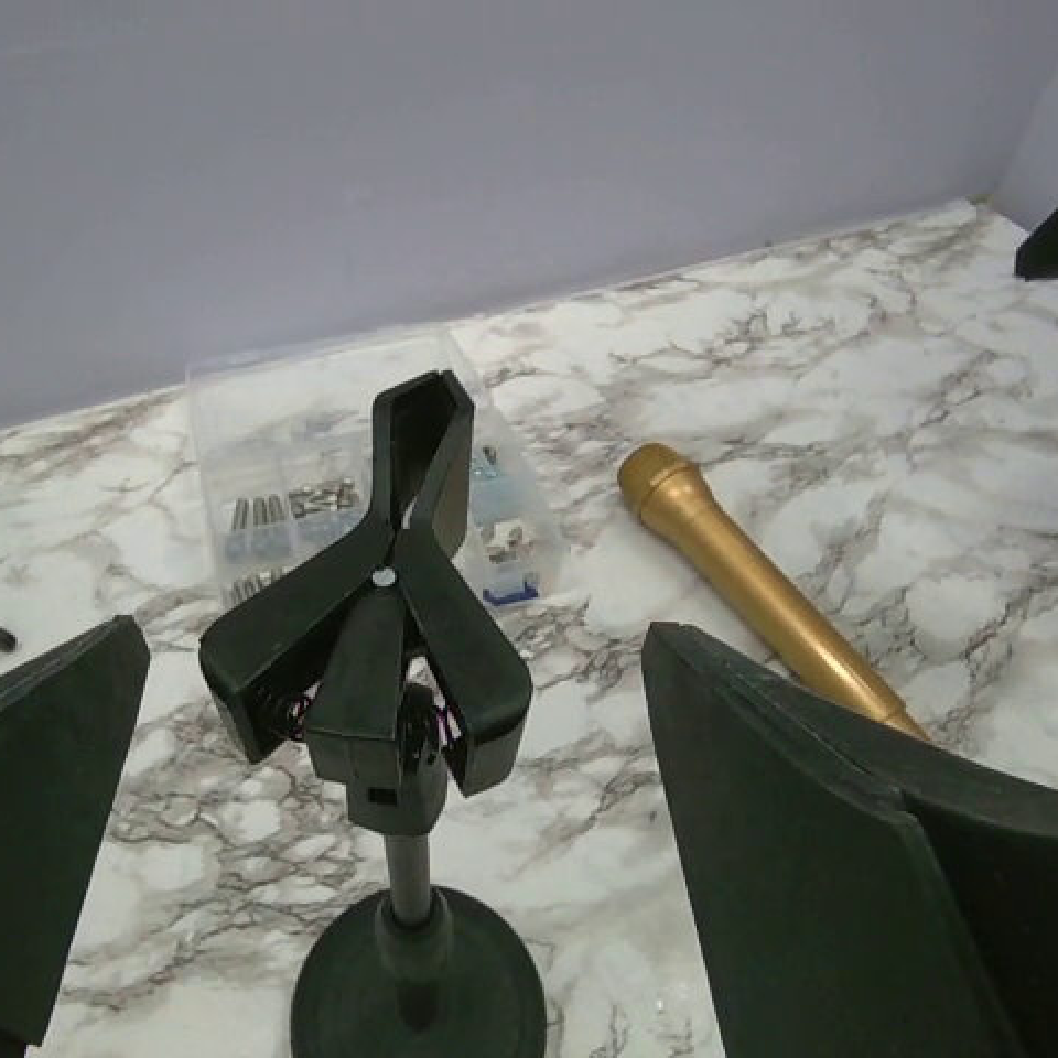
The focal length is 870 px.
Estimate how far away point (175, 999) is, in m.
0.378
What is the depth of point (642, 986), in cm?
38.3
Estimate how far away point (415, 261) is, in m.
0.661
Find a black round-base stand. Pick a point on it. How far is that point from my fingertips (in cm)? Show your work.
Where the fingertips would meet: pixel (398, 648), depth ≈ 14.9 cm
Black round-base stand: pixel (486, 1003), depth ≈ 36.3 cm
Ahead = object depth - fingertip depth = 36.3 - 14.9 = 21.4 cm
Right of the fingertips ≈ 2.8 cm
Down from the fingertips ≈ 17.8 cm
Total distance = √(ahead² + right² + down²) = √(21.4² + 2.8² + 17.8²) = 28.0 cm
